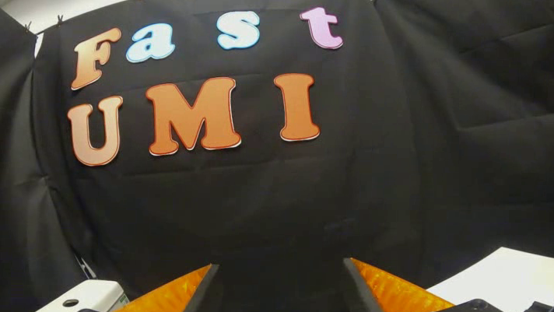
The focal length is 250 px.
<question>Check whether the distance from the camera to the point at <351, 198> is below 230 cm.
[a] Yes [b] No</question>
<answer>a</answer>
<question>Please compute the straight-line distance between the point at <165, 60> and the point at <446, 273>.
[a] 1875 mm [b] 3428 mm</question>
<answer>a</answer>
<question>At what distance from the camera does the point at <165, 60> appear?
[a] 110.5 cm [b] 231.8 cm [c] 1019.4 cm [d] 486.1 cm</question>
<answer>a</answer>
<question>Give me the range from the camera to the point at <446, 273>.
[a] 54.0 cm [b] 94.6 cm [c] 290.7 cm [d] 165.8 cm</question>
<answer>b</answer>
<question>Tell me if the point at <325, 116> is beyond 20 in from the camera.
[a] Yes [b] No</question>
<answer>a</answer>
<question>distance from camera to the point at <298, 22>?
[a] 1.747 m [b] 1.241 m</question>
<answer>b</answer>
